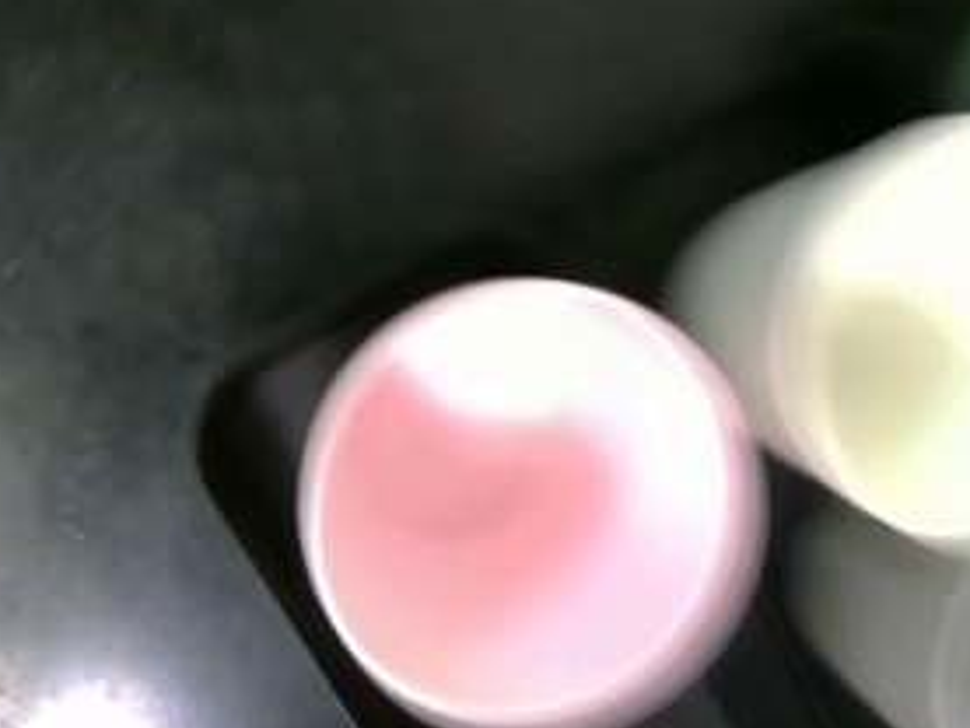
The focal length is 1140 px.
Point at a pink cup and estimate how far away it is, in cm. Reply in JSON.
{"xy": [555, 631], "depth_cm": 21.1}
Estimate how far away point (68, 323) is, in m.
0.256
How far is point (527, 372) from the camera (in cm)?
20.9
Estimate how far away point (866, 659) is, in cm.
25.0
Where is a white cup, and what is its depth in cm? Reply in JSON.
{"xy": [933, 302], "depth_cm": 21.8}
